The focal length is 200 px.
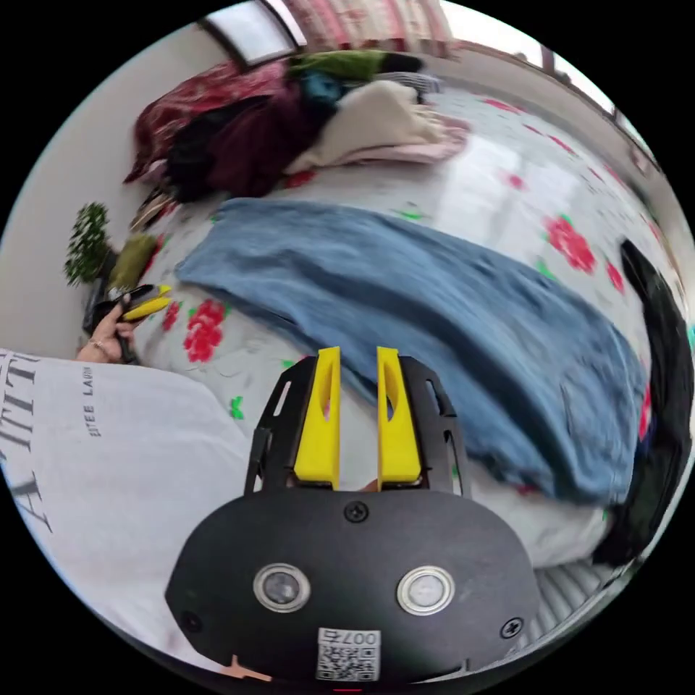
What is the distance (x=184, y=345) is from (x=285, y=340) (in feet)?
0.952

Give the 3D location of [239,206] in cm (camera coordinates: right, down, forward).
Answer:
(-31.0, -42.4, 44.1)

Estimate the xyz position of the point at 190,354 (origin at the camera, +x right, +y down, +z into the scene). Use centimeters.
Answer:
(-34.7, -0.3, 37.0)

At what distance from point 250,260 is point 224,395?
0.272 metres

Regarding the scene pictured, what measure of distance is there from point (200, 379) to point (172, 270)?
0.437 metres

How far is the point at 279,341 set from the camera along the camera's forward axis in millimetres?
317

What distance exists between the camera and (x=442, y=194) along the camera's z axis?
11.98 inches

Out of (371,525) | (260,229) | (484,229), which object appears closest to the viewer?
(371,525)

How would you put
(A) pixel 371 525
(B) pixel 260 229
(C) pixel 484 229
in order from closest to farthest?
(A) pixel 371 525 → (C) pixel 484 229 → (B) pixel 260 229

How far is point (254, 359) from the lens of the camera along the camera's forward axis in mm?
323

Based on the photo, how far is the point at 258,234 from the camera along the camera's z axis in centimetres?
38.7

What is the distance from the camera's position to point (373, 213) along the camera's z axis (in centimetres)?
31.1

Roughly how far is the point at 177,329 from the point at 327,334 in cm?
42.2

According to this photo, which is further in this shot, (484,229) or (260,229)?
(260,229)

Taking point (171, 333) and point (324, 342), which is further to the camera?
point (171, 333)

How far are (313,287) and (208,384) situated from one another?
27.2 centimetres

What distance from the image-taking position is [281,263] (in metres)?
0.337

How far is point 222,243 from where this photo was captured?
1.377 ft

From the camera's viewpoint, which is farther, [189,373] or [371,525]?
[189,373]

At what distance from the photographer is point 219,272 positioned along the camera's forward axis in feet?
1.295

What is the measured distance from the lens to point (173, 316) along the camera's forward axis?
16.57 inches

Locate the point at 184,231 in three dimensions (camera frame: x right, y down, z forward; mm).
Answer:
(-598, -454, 516)

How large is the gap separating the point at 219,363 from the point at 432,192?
535mm
